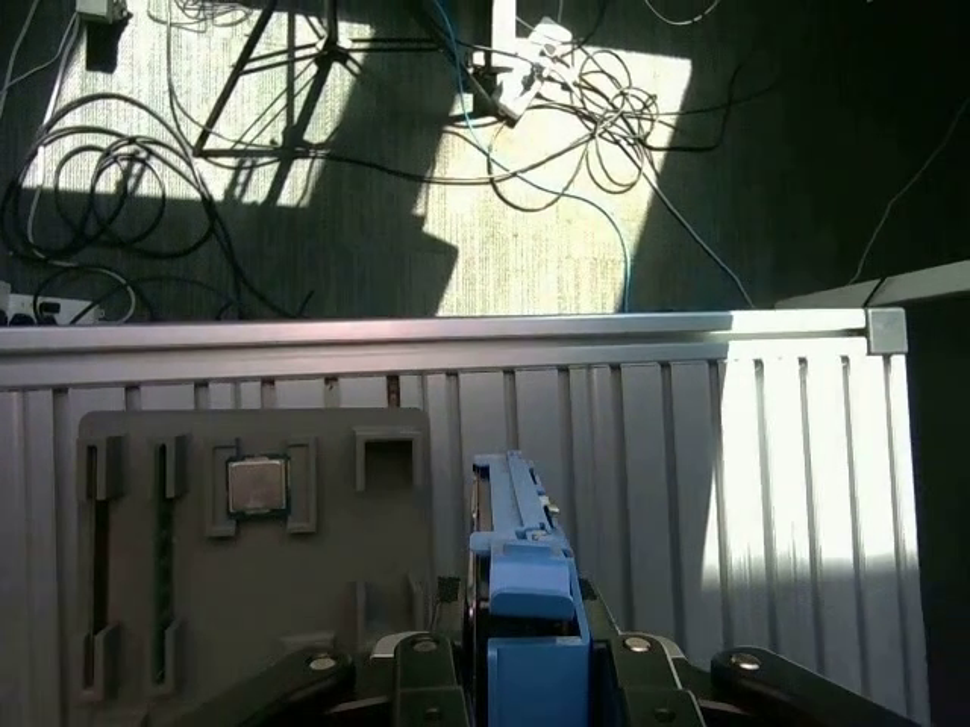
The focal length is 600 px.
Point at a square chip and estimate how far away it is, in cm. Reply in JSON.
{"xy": [255, 486], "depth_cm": 36.0}
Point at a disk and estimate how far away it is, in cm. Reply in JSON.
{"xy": [519, 552], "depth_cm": 13.5}
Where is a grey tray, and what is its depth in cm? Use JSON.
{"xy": [326, 608], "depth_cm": 37.4}
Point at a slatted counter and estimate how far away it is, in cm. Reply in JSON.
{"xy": [788, 499], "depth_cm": 46.1}
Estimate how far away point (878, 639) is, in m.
0.472
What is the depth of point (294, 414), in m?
0.379
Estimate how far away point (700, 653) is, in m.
0.439
